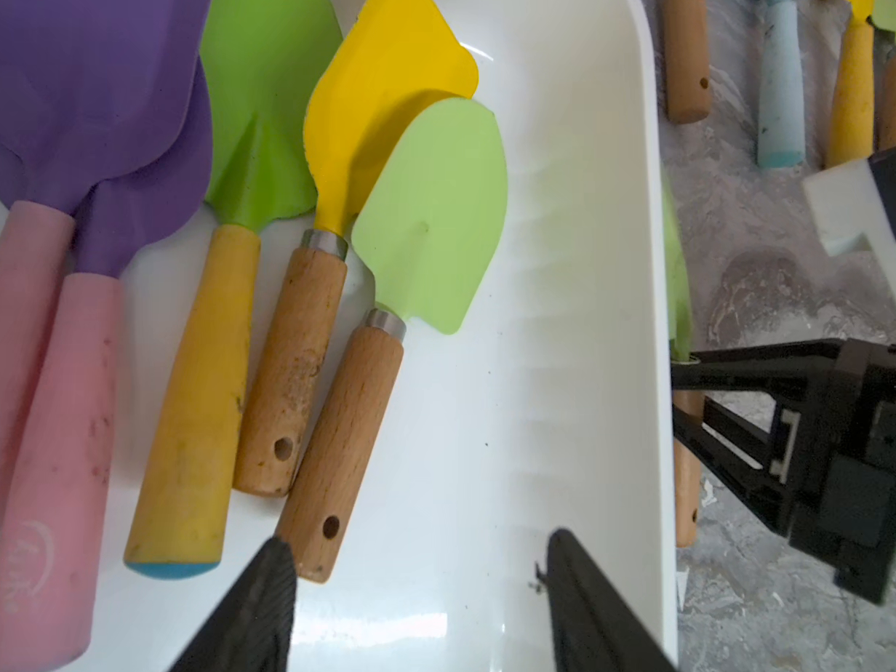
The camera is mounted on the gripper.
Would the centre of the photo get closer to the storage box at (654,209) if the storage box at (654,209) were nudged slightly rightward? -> no
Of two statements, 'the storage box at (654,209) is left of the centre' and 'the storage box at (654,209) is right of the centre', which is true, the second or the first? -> the second
